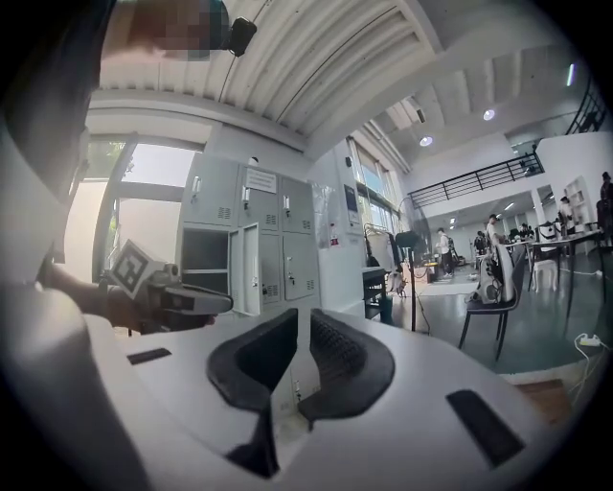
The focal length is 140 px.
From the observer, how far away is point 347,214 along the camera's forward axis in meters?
2.129

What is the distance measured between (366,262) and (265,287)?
74.10 inches

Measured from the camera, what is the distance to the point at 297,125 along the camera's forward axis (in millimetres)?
1558

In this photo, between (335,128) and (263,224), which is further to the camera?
(335,128)

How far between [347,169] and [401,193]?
339.4 cm

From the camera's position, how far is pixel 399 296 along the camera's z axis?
98.46 inches

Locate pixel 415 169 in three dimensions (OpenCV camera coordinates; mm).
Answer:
(4136, -2746, 4449)

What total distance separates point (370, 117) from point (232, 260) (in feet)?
6.019

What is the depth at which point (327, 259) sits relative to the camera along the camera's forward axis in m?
1.086

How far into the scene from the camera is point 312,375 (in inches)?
26.21

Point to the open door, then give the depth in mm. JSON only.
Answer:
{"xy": [246, 268], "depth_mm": 648}

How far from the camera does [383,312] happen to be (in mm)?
1756

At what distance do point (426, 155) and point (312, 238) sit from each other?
19.826 feet

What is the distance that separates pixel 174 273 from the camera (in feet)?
0.644

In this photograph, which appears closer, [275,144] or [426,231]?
[426,231]

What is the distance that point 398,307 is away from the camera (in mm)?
2111

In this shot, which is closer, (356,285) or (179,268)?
(179,268)

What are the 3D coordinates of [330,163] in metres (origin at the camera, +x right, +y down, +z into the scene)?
(0.385, -1.248, 2.155)
